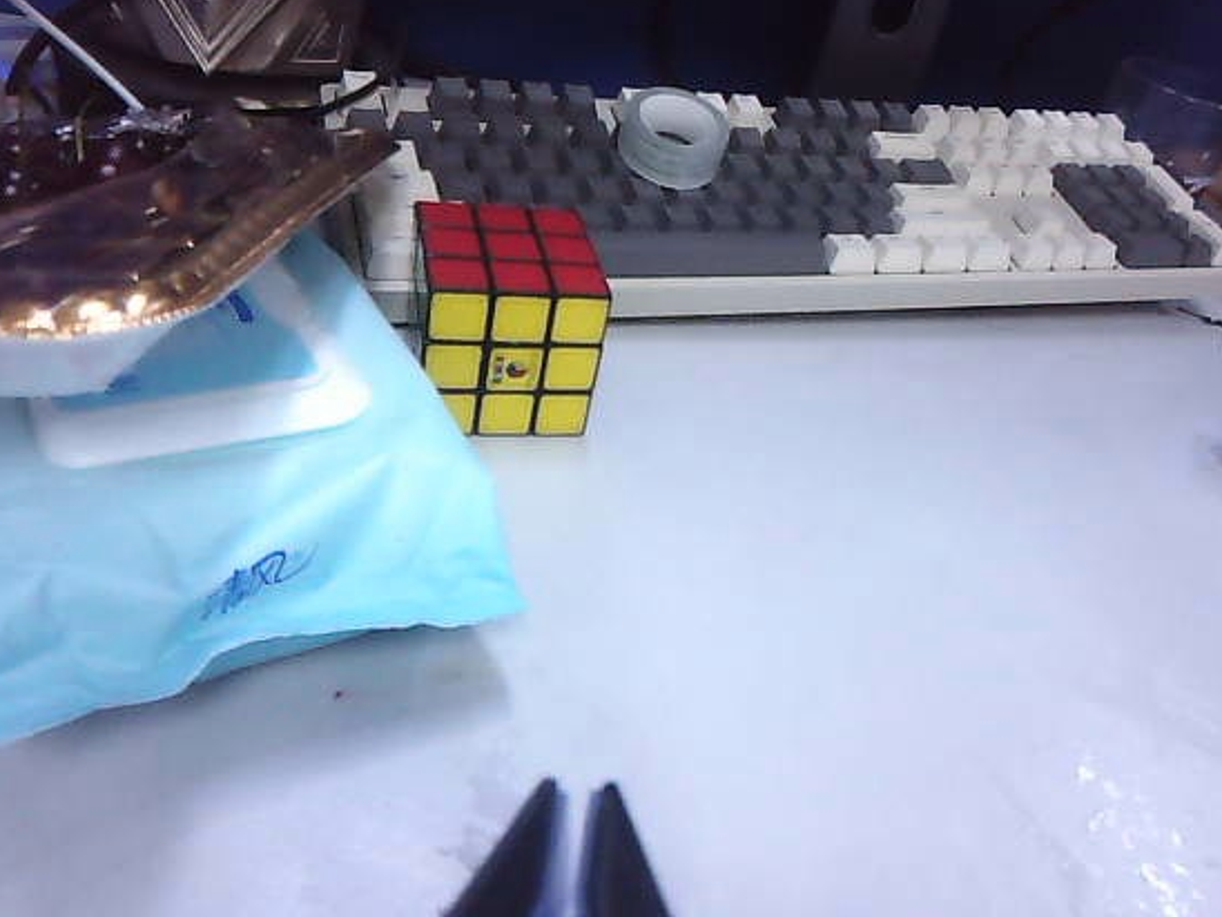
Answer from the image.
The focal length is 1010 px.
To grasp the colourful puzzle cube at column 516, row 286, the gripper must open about 5.4 centimeters.
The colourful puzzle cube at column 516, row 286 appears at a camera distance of 29.9 centimeters.
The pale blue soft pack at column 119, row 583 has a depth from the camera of 21.3 centimeters.
